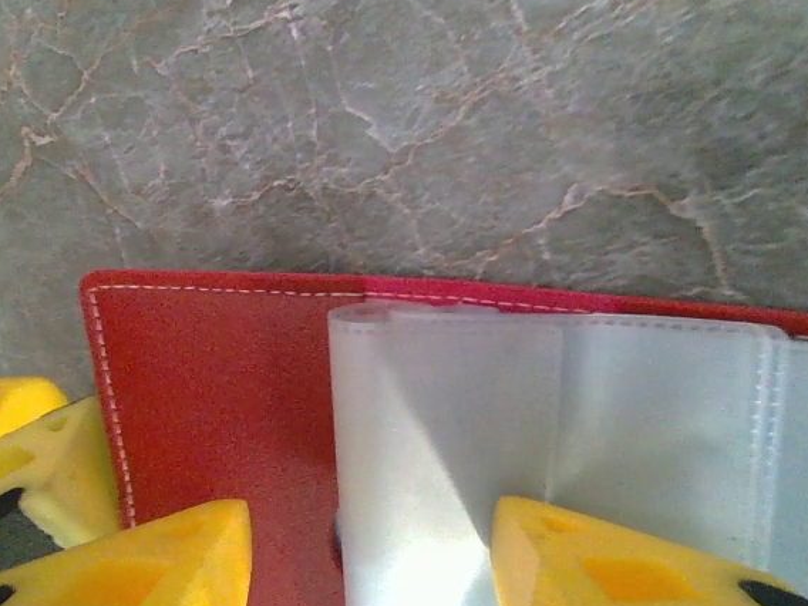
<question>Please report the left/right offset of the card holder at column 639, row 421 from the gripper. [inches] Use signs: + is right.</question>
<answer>1.5</answer>
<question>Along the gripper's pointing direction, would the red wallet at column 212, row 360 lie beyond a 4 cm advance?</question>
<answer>no</answer>
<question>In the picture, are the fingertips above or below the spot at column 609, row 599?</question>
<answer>above</answer>
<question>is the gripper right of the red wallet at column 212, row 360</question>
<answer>yes</answer>
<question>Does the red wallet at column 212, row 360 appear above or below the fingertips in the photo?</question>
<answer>above</answer>
